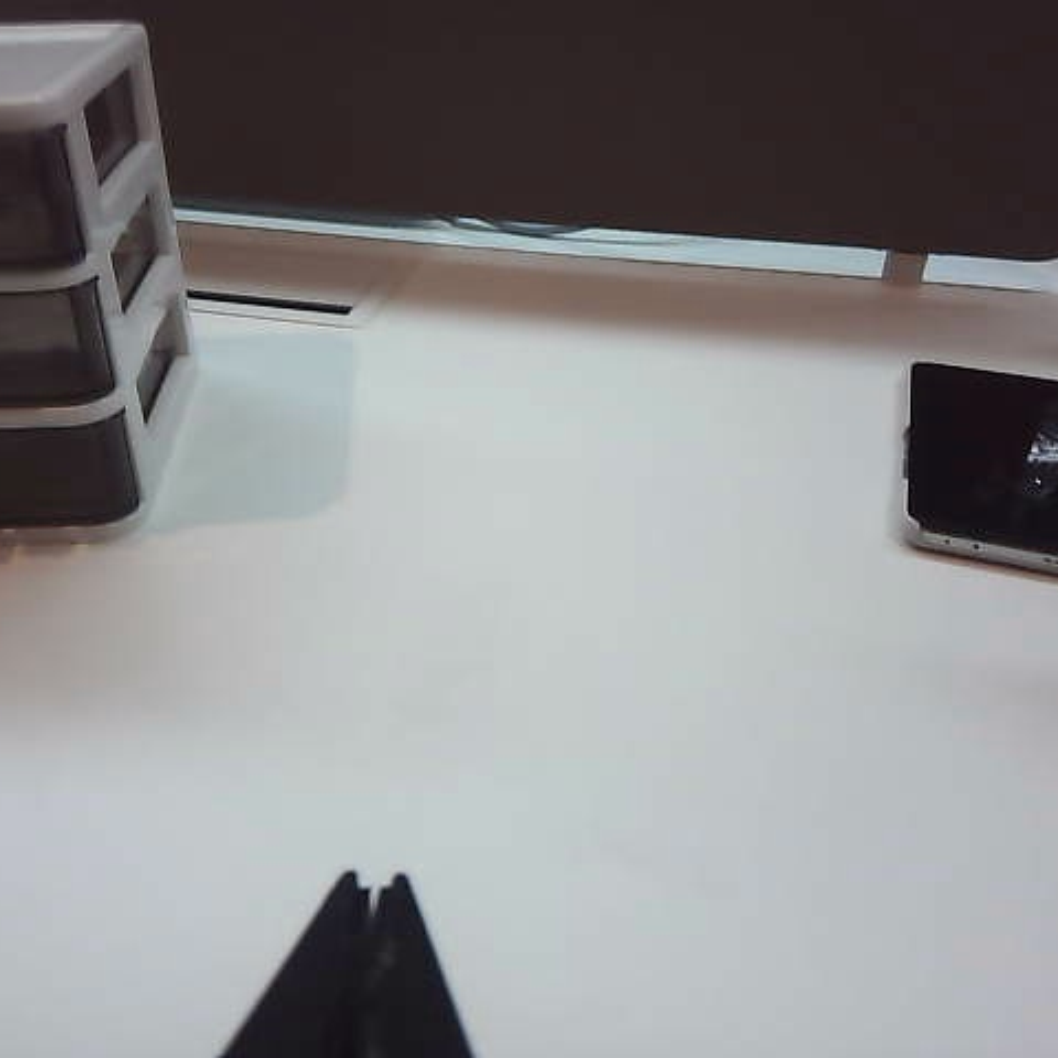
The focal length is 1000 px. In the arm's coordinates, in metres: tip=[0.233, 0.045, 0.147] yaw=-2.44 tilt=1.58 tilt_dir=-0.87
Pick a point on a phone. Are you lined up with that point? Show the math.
Phone: at (1003, 474)
Spot straight below the gripper: below the picture
Gap right in the picture ≈ 0.219 m
Gap up in the picture ≈ 0.302 m
Picture right, in the arm's axes = (cos(yaw), sin(yaw)) = (cos(-2.44), sin(-2.44)) = (-0.764, -0.645)
Picture up, in the arm's axes = (-sin(yaw), cos(yaw)) = (0.645, -0.764)
Move = gap right × picture right + gap up × picture up = 0.219 × (-0.764, -0.645) + 0.302 × (0.645, -0.764) = (0.027, -0.372) m
Goal = tip + move = (0.233, 0.045) + (0.027, -0.372) = (0.260, -0.327) m
Distance to move = √(0.027² + (-0.372)²) = 0.373 m
Lined up (within 0.02 m)? 0.373 ≥ 0.02, so no
